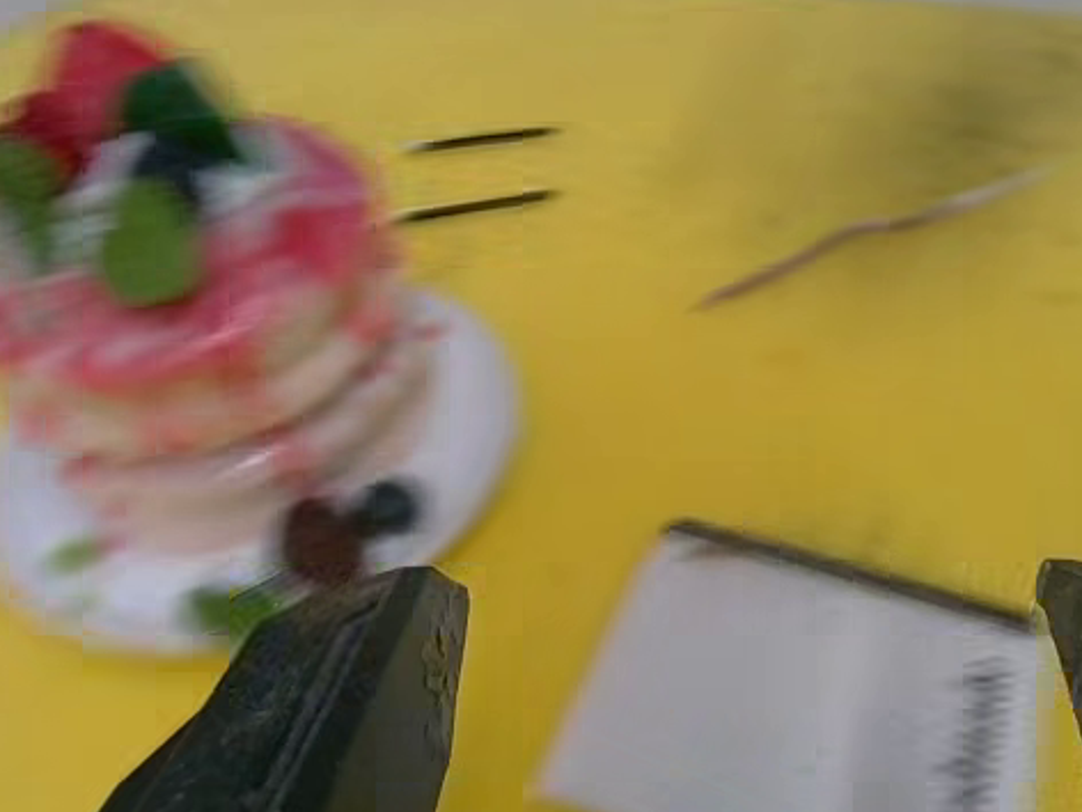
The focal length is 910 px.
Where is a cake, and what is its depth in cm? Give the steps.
Position in the image: (177, 290)
Opposite edges: (51, 72), (308, 498)
Size in the image = sqrt((308 - 51)^2 + (498 - 72)^2) = 498 px
Actual size ≈ 9.0 cm
Distance = focal length * actual size / size in the image = 910 * 9.0 / 498 = 16.4 cm
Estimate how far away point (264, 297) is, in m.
0.16
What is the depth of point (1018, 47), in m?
0.38
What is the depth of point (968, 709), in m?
0.17
